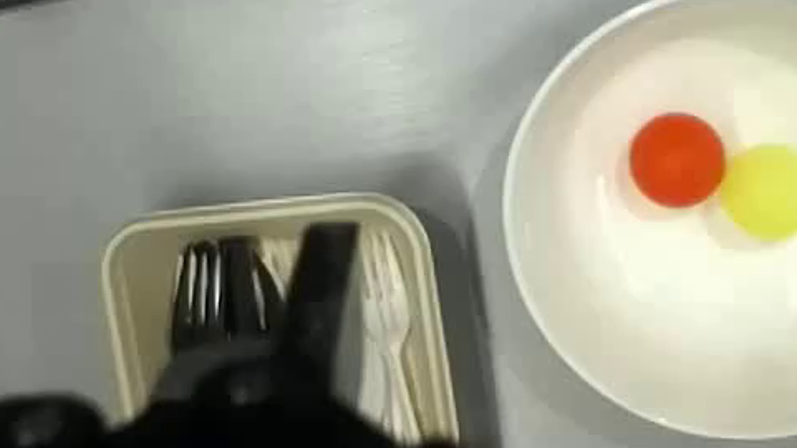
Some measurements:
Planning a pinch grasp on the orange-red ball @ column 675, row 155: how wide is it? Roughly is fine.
4 centimeters
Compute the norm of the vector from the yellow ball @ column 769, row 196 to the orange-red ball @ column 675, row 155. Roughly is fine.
4 centimeters
